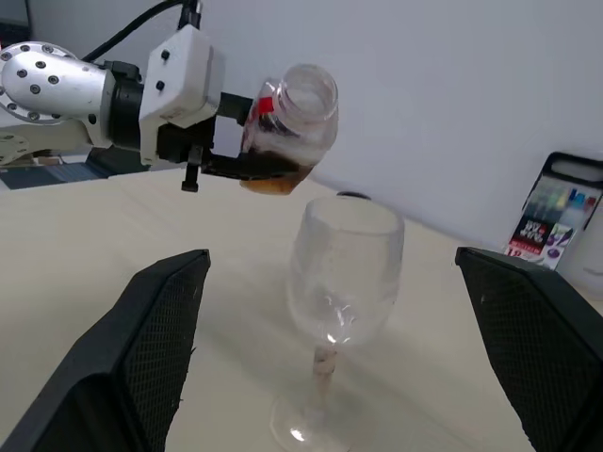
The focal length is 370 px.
Input: I want to know how far pixel x=571, y=193 is from pixel x=188, y=311. Give it in cm. Digits only.
Output: 61.2
Input: From this vantage point, how far off is the amber drink seen at x=270, y=187 in cm? Digits only.
Output: 29.2
Input: what is distance of pixel x=147, y=412 to the camera
Give it in cm. Digits only.
Output: 6.4
Input: Who's farther from the camera here, pixel x=307, y=228 or pixel x=164, y=220?
Output: pixel x=164, y=220
Input: Which sits closer to the camera, pixel x=60, y=97 or pixel x=188, y=311, in this frame?
Output: pixel x=188, y=311
Input: Which of these two is further from the camera: pixel x=71, y=124, pixel x=571, y=193?
Output: pixel x=571, y=193
Input: Please compute the straight-line distance between the amber drink seen at x=270, y=187 and pixel x=60, y=97. Give it in cm. Digits only.
Output: 15.2
